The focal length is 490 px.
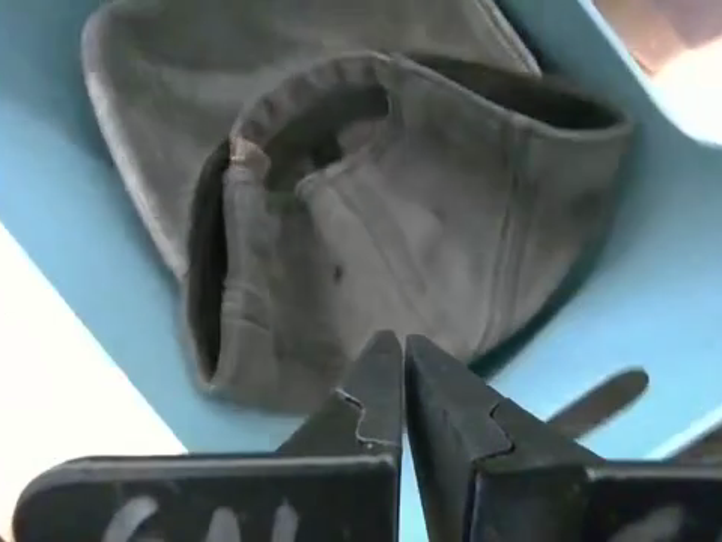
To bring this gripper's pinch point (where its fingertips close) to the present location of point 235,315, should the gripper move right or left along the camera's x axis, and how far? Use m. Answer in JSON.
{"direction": "left", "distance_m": 0.058}

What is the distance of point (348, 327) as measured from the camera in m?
0.212

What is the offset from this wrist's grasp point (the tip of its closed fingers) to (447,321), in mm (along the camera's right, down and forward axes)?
(25, 2, 98)

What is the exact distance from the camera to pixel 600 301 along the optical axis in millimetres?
182

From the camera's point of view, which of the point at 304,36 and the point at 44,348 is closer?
the point at 304,36

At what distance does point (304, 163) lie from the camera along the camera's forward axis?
8.64 inches

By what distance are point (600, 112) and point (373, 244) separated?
4.01 inches

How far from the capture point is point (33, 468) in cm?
29.2

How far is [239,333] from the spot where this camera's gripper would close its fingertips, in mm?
88

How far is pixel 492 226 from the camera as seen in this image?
200 mm

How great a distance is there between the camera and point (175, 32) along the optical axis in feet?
0.699

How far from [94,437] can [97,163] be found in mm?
173

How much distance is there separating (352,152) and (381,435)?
172 mm

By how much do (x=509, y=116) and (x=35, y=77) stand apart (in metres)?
0.185

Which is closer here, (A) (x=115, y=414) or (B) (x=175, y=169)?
(B) (x=175, y=169)

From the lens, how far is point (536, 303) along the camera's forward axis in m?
0.198

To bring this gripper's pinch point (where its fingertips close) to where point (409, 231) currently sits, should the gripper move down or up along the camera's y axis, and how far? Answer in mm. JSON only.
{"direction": "up", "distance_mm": 37}

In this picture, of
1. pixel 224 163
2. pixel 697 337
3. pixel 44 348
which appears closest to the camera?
pixel 697 337

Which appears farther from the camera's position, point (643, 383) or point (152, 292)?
point (152, 292)

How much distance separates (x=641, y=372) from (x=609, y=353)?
16mm

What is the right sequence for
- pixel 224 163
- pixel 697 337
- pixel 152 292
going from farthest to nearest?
pixel 224 163, pixel 152 292, pixel 697 337

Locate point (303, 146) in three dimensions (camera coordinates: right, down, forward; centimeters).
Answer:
(-2.6, -5.5, 21.7)

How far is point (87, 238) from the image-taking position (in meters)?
0.169

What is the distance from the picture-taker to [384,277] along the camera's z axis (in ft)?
0.696

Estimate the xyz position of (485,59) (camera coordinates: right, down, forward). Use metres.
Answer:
(0.050, -0.085, 0.196)

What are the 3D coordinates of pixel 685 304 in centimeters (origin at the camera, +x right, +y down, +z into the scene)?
(10.3, 1.1, 15.1)

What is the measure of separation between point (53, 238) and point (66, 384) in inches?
6.42
